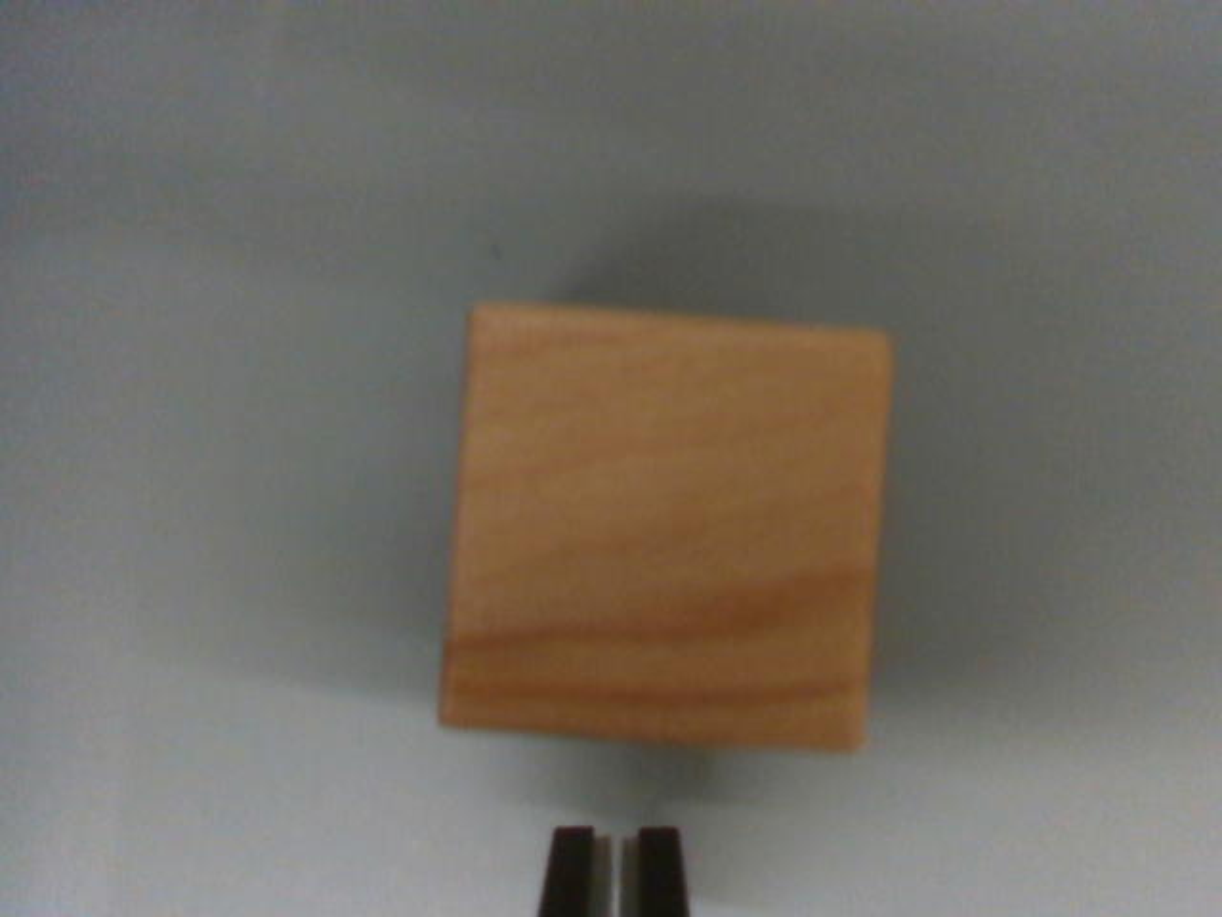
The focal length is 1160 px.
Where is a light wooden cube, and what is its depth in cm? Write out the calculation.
Pixel: (669, 514)
Edge pixels: (650, 741), (682, 318)
Apparent size = √((682 - 650)² + (741 - 318)²) = 424 px
Real size ≈ 4.3 cm
Depth = focal length · real size / apparent size = 1160 · 4.3 / 424 = 11.8 cm
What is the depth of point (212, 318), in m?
0.159
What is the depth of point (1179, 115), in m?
0.162
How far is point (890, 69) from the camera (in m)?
0.160
